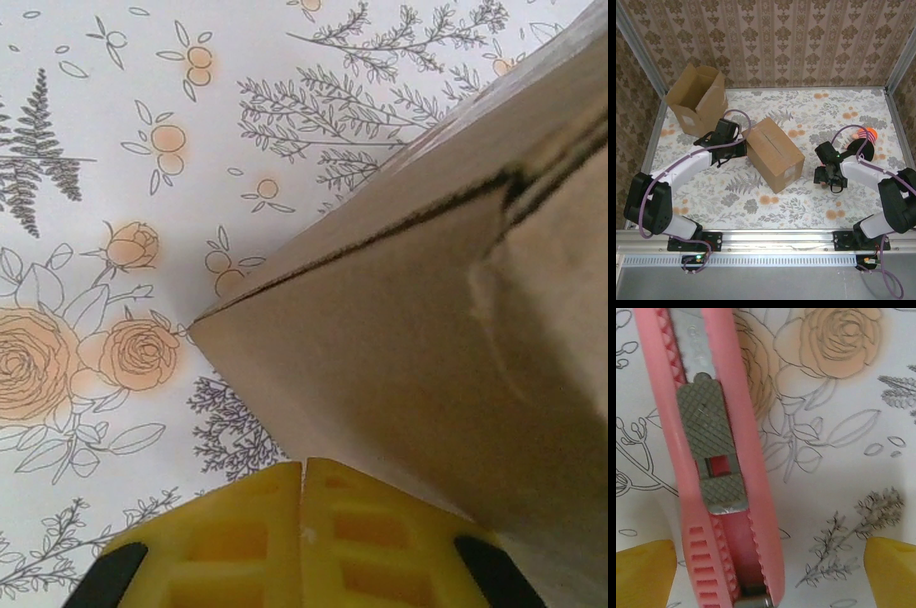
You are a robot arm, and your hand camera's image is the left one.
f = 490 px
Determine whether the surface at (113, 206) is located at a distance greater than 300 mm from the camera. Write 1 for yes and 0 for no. 0
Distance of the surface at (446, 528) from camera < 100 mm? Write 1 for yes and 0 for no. 1
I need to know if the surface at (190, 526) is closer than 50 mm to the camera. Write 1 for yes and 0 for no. 0
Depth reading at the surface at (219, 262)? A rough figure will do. About 193 mm from the camera.
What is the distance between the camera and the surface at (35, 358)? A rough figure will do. Looks like 168 mm.
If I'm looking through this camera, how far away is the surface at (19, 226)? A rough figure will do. About 170 mm.
